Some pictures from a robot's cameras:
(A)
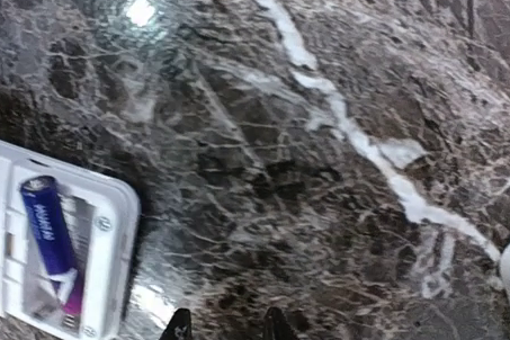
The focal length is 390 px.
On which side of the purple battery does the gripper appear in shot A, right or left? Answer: right
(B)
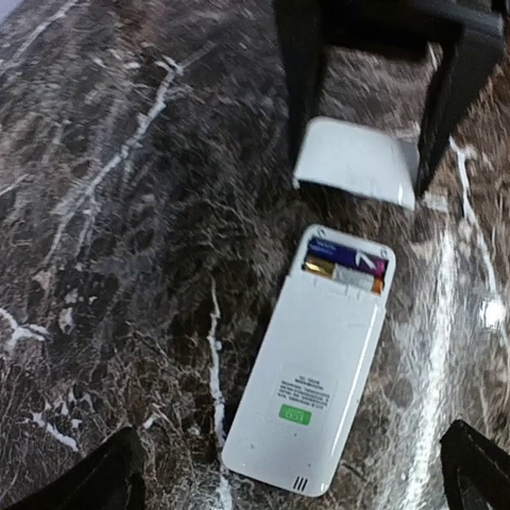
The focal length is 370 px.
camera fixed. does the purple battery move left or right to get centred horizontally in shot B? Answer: left
